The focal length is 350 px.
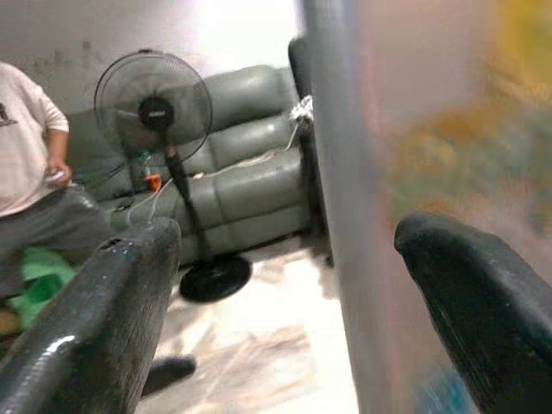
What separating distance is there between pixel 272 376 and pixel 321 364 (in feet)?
0.483

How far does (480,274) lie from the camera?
0.068 metres

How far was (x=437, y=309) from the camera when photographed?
8.3cm

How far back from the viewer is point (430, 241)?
0.277 ft

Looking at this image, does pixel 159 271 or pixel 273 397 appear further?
pixel 273 397

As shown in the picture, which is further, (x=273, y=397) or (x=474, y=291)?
(x=273, y=397)

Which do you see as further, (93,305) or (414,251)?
(414,251)

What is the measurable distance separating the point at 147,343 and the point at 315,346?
42.18 inches

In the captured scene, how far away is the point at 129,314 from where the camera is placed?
6.7 centimetres

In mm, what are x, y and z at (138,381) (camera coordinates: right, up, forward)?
(-29, -38, 73)

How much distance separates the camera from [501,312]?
0.206 ft

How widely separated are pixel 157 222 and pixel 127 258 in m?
0.027

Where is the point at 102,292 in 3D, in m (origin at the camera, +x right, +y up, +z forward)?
(-0.031, -0.016, 0.062)

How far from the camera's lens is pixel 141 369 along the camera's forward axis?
0.075 m

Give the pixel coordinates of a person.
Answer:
(26, 138)

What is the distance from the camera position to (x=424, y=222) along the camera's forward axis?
0.092 meters

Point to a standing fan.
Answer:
(153, 108)

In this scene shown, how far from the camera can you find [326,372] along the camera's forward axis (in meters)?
0.974
